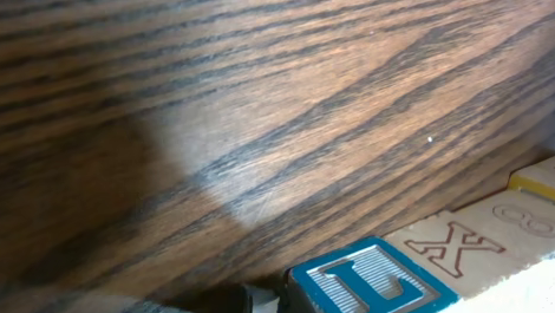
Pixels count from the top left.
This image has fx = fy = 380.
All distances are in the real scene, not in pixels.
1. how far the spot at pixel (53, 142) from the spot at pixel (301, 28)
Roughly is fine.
5 cm.
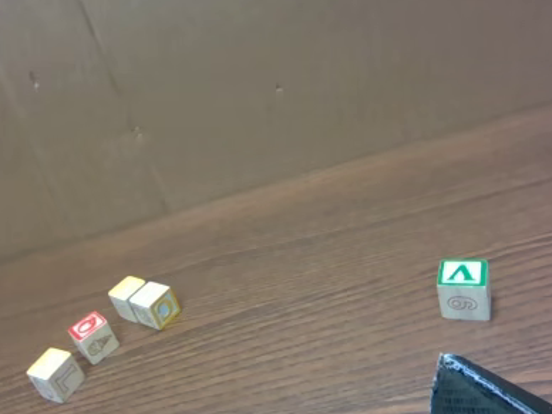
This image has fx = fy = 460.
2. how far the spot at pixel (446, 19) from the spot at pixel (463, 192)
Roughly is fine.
21 cm.
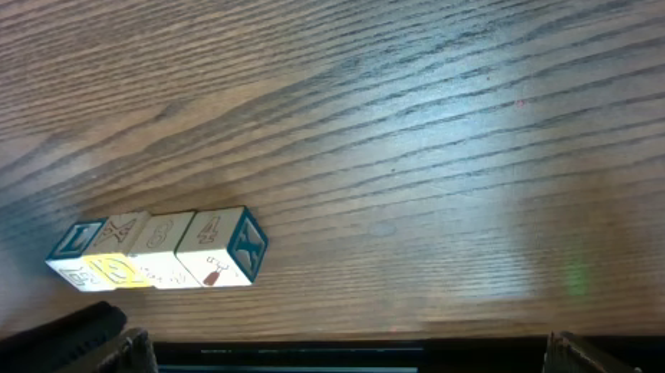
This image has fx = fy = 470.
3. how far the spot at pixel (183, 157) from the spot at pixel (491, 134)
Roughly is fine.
14 cm.
